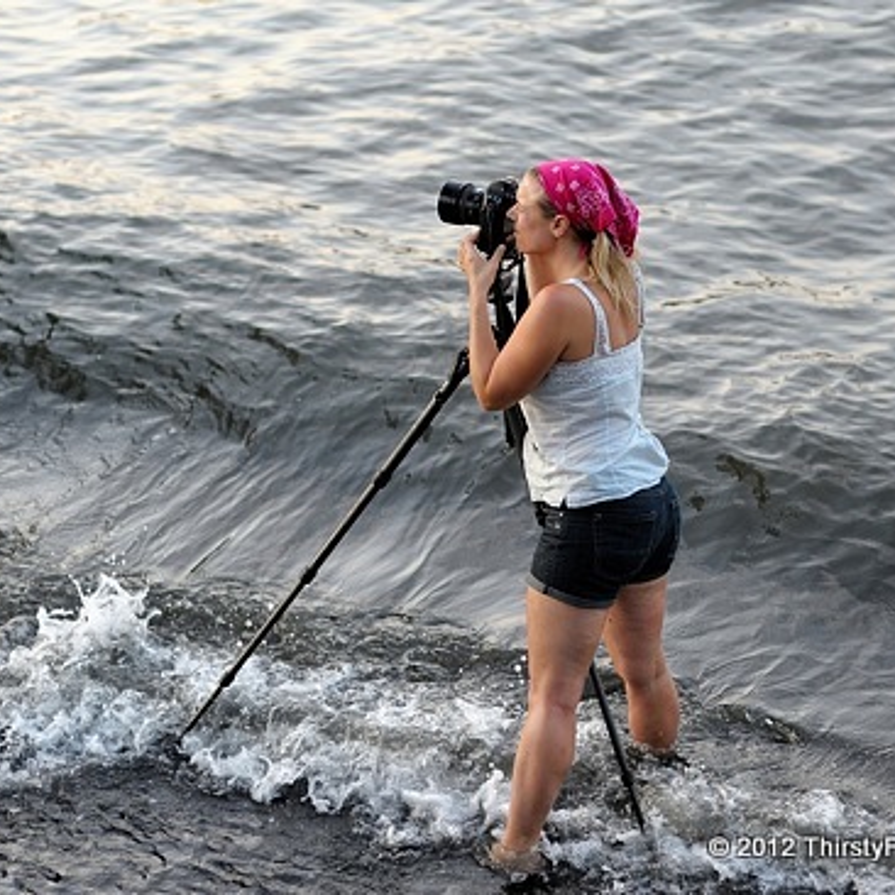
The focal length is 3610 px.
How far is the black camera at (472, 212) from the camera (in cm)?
961.7
